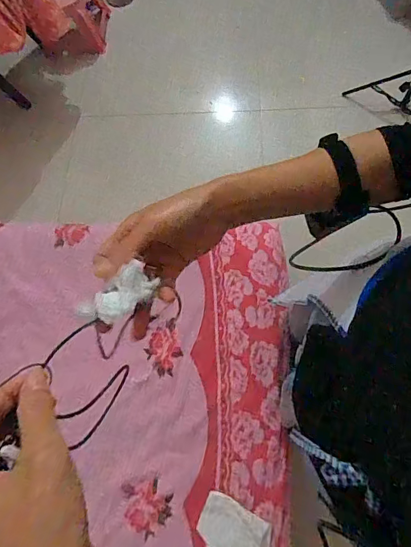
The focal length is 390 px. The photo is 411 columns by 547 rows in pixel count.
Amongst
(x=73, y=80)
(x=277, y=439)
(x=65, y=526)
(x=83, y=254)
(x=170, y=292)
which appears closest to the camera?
(x=65, y=526)

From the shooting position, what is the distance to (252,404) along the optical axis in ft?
3.191

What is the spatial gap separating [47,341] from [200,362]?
1.257 feet

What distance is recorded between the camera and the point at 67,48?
166.8cm

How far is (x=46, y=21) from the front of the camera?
4.320 feet

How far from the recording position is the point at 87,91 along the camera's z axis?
73.54 inches

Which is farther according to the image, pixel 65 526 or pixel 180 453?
pixel 180 453

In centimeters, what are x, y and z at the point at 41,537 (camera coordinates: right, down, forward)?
(-8.4, 12.8, 26.6)

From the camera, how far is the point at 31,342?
3.555ft

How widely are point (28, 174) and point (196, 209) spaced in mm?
1820

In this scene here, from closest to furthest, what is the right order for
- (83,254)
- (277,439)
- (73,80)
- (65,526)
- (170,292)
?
(65,526)
(170,292)
(277,439)
(83,254)
(73,80)

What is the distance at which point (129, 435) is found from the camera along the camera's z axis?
3.298 feet

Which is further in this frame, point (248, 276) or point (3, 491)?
point (248, 276)

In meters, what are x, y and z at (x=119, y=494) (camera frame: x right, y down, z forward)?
(-0.166, 0.414, 0.987)

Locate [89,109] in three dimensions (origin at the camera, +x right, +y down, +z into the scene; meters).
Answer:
(-0.597, -0.845, 1.919)

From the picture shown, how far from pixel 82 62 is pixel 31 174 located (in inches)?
23.66

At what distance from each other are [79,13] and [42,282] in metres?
1.233

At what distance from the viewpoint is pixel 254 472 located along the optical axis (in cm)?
96.0

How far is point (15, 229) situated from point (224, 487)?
784mm

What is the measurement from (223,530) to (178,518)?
3.80 inches

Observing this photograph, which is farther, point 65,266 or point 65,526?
point 65,266

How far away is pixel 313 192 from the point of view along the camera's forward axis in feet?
1.274

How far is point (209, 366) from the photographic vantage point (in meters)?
0.996
